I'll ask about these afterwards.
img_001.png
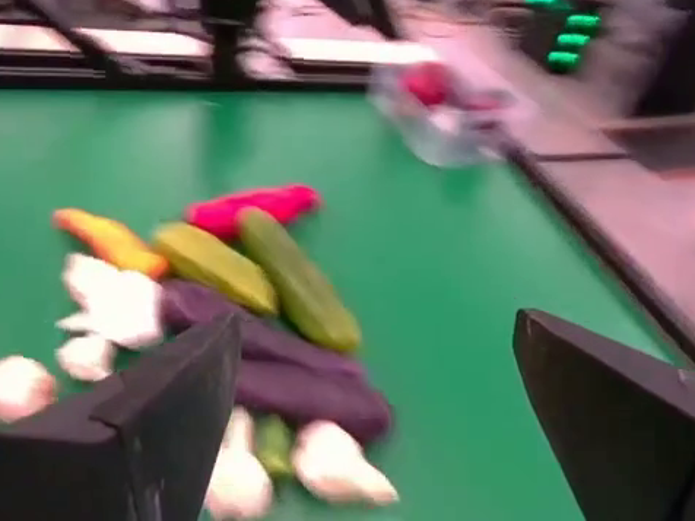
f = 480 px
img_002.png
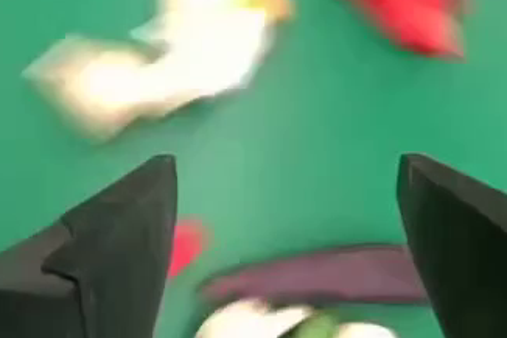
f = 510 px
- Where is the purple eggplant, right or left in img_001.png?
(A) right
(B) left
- (B)
